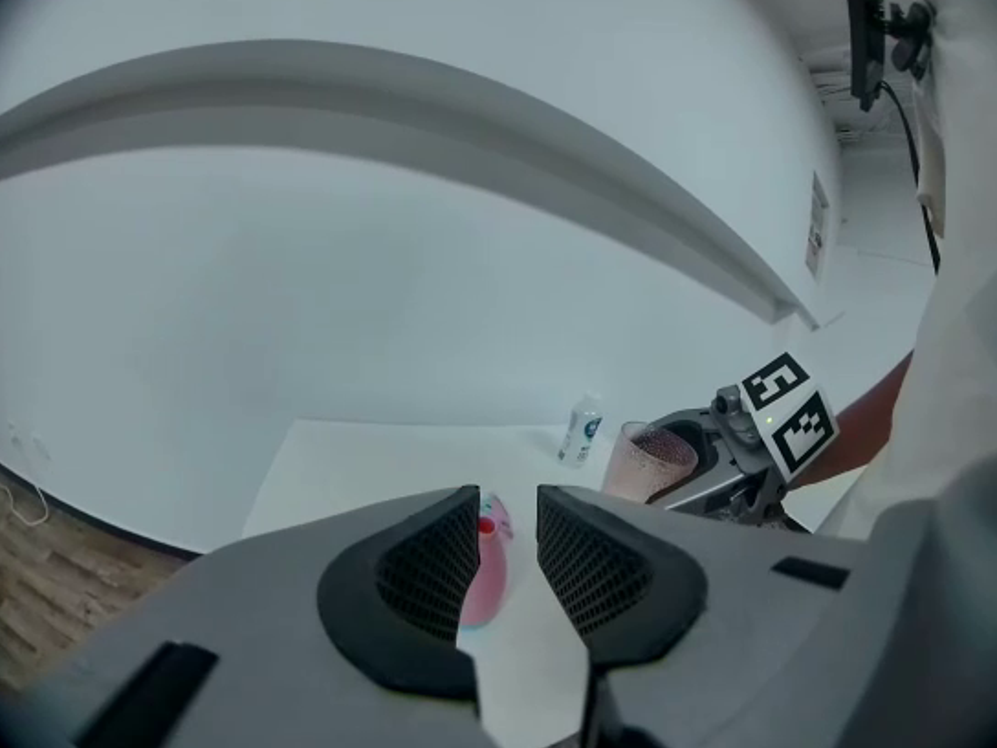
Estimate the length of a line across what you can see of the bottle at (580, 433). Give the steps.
Real size ≈ 17.9 cm
Edges: (570, 465), (593, 393)
Size in pixels = √((593 − 570)² + (465 − 393)²) = 76 px
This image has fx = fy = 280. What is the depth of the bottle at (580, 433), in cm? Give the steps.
Depth = focal length × real size ÷ size in pixels = 280 × 17.9 ÷ 76 = 65.9 cm
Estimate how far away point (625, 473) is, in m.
0.225
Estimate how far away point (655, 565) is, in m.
0.052
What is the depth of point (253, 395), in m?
0.536
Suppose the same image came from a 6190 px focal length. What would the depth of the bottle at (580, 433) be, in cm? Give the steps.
Depth = focal length × real size ÷ size in pixels = 6190 × 17.9 ÷ 76 = 1457.9 cm
